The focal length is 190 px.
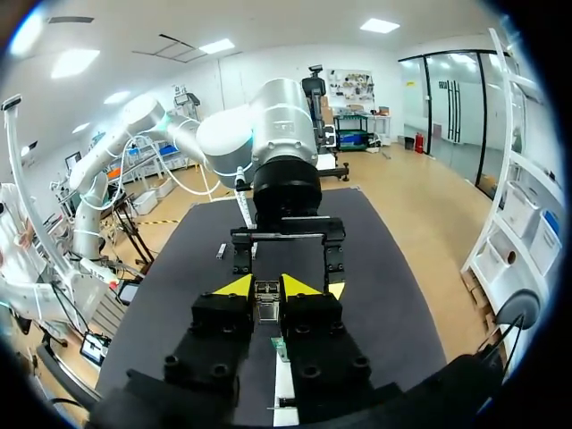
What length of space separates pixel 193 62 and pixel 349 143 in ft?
12.394

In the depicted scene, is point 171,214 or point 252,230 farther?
point 171,214

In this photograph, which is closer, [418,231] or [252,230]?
[252,230]

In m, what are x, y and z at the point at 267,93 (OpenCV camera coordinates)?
(-0.011, -0.193, 0.273)

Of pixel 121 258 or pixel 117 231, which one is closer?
pixel 121 258

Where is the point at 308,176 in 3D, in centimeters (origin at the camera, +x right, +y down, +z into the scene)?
(3.1, -2.9, 16.7)

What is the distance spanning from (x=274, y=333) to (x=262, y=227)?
0.206 meters

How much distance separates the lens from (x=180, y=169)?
4239 mm

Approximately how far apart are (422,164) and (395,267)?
11.095 ft

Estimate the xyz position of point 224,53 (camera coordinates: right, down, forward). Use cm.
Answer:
(-101.3, -318.7, 278.5)

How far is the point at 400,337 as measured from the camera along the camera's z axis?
0.695ft

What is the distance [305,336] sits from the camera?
0.204ft

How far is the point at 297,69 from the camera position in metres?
3.028

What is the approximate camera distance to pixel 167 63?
252.5 cm

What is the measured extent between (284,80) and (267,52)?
3878 mm

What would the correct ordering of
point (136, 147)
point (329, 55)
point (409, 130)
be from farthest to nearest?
point (409, 130) → point (329, 55) → point (136, 147)

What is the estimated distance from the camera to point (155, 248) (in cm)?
176.7

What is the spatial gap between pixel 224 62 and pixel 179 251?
4043mm

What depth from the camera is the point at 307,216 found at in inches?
8.53

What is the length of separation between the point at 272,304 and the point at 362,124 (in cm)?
429.9

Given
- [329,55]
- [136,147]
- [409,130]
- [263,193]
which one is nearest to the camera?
[263,193]

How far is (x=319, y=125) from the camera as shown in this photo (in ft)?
6.633

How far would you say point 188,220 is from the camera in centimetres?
65.2
